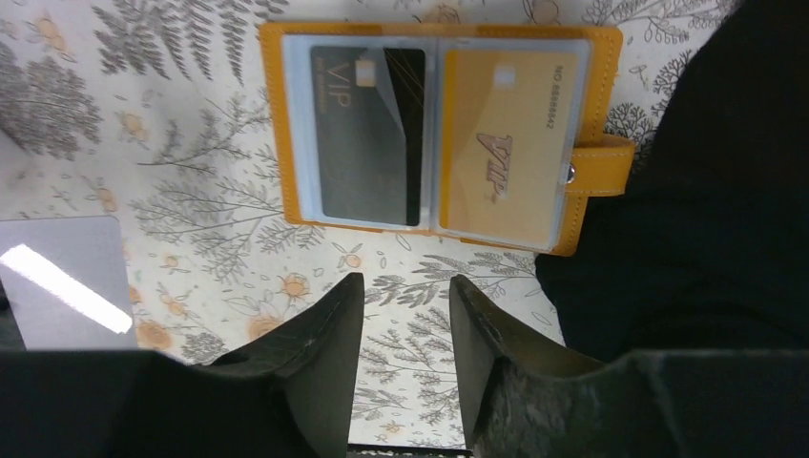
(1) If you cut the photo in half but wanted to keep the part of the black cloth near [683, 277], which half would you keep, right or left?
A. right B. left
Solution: A.
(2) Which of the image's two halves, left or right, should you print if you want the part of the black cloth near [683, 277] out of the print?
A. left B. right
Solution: A.
